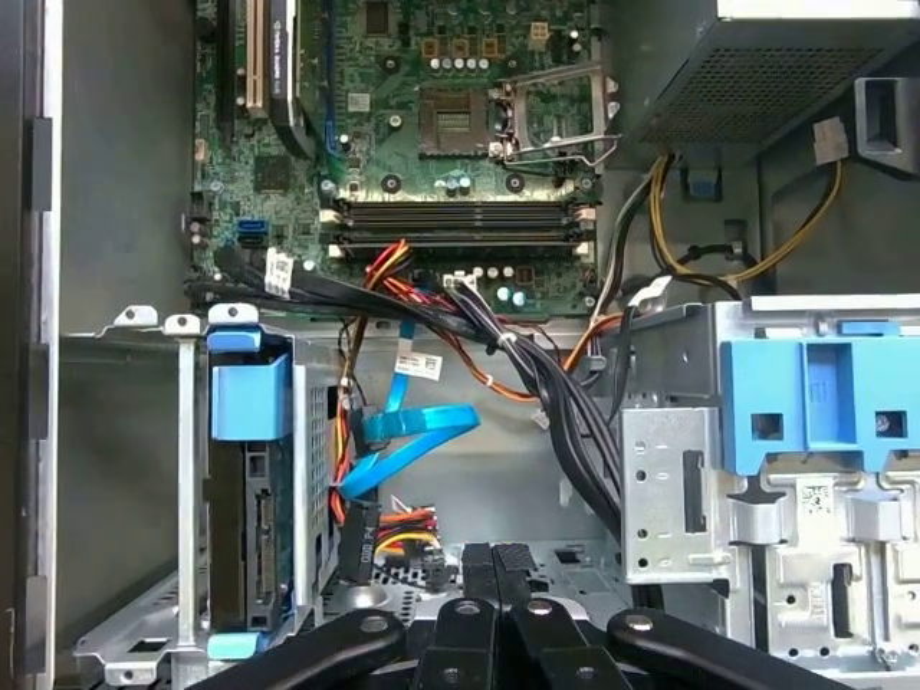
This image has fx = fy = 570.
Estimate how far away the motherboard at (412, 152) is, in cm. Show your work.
Real size: about 24.1 cm
Opposite edges: (195, 142), (601, 161)
Size in the image = sqrt((601 - 195)^2 + (161 - 142)^2) = 406 px
Distance from the camera = focal length * real size / size in the image = 570 * 24.1 / 406 = 33.8 cm
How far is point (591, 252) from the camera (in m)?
0.337
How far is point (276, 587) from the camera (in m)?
0.204
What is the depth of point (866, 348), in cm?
19.0
